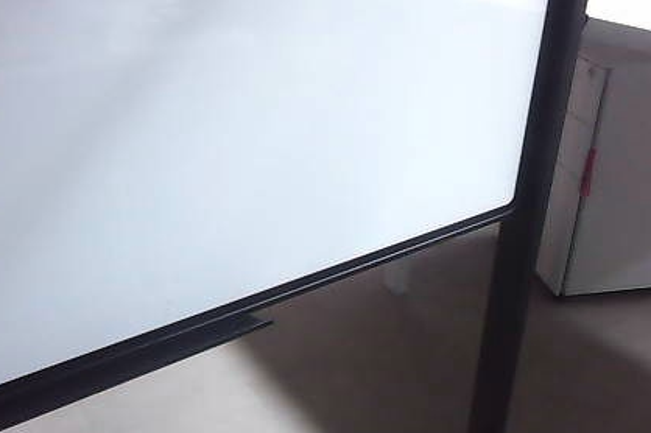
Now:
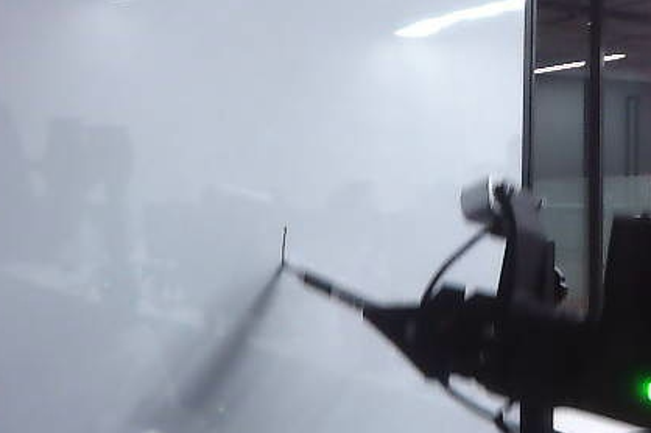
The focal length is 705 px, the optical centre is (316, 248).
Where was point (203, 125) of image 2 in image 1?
out of view
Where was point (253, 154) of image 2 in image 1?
out of view
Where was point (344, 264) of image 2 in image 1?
out of view
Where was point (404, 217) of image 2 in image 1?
out of view
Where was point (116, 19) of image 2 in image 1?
out of view
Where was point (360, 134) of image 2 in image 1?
out of view
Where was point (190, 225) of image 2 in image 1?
out of view
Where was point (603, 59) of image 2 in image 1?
out of view
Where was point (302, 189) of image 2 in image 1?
out of view
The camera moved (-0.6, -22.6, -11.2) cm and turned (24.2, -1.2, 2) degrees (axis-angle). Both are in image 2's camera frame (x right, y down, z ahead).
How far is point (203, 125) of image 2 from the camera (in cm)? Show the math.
Same point in image 1: out of view, so can't triangulate
Estimated depth ≈ 50.3 cm
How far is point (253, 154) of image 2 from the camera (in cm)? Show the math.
Same point in image 1: out of view, so can't triangulate
Estimated depth ≈ 52.9 cm
